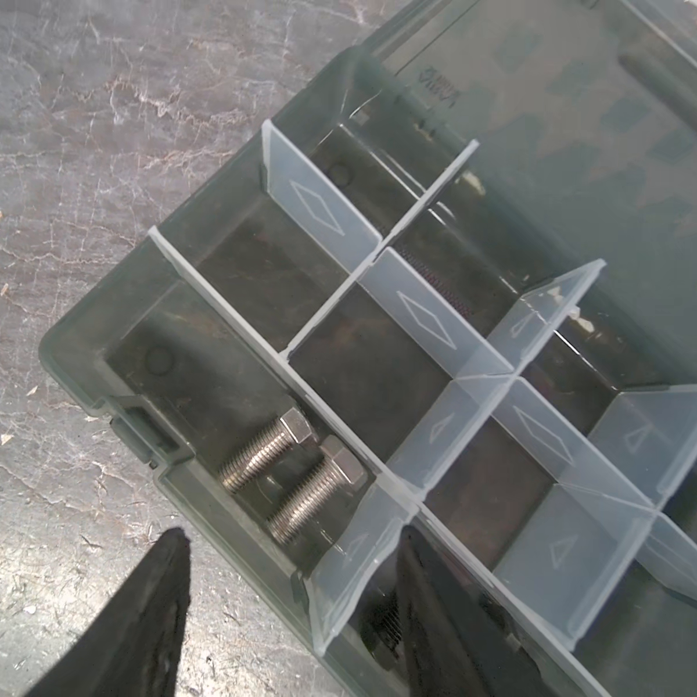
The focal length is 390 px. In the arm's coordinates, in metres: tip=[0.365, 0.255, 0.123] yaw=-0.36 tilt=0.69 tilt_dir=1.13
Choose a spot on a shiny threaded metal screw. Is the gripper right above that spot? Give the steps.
Shiny threaded metal screw: at (288, 431)
Spot straight below the gripper: (275, 489)
Error right in the image: about 0.005 m
Error up in the image: about 0.026 m
Image right, in the arm's axes = (cos(yaw), sin(yaw)) = (cos(-0.36), sin(-0.36)) = (0.936, -0.352)
Image up, in the arm's axes = (-sin(yaw), cos(yaw)) = (0.352, 0.936)
Move = error right * image right + error up * image up = 0.005 * (0.936, -0.352) + 0.026 * (0.352, 0.936) = (0.014, 0.023) m
Goal = tip + move = (0.365, 0.255) + (0.014, 0.023) = (0.379, 0.278) m
Distance to move = sqrt(0.014^2 + 0.023^2) = 0.027 m
Lined up (within 0.02 m)? 0.027 >= 0.02, so no
